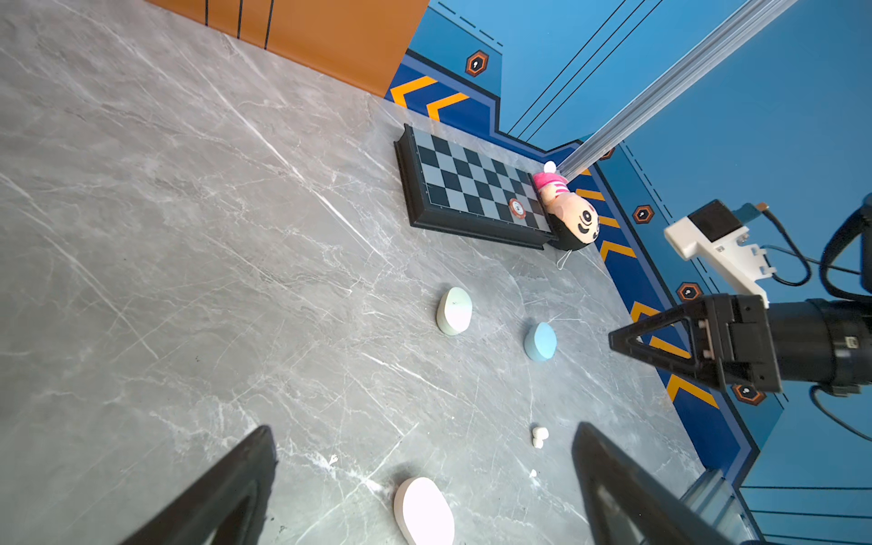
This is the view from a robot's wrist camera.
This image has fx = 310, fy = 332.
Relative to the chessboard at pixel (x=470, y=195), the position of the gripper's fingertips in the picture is lower.
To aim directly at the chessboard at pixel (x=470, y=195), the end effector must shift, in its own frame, down.
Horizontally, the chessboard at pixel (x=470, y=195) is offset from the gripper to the right.
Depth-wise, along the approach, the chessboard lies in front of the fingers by 42.7 centimetres.
